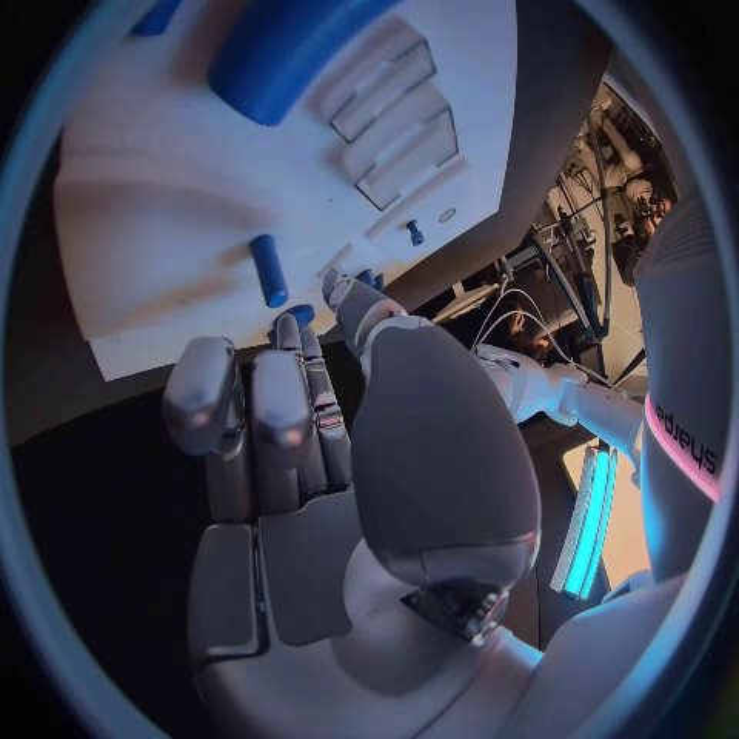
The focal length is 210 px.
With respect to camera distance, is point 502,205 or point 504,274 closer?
point 502,205

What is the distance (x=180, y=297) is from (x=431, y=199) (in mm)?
230

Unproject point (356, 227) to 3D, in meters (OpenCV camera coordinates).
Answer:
(-0.007, -0.104, 0.173)

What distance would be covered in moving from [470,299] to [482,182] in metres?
1.444

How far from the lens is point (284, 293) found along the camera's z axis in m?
0.115

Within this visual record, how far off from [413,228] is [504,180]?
142 millimetres

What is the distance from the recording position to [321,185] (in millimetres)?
115

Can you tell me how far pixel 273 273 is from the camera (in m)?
0.113

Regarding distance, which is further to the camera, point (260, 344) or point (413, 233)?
point (260, 344)

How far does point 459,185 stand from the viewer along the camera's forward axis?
0.162 m

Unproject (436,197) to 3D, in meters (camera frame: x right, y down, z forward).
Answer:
(0.069, -0.132, 0.166)

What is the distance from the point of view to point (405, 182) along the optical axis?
12.1 cm

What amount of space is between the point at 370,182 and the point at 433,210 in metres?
0.098

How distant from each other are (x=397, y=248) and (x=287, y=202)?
156 mm

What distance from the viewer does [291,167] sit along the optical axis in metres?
0.093

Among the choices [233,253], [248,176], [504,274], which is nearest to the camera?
[248,176]

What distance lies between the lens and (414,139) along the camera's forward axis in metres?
0.091

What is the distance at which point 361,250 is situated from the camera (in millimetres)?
210

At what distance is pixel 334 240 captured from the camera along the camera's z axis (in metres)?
0.178

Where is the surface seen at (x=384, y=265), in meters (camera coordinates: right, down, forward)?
(0.027, -0.111, 0.265)

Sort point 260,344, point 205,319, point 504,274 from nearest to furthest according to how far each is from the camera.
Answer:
point 205,319 → point 260,344 → point 504,274

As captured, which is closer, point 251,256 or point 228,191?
point 228,191

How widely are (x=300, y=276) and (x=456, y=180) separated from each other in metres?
0.173
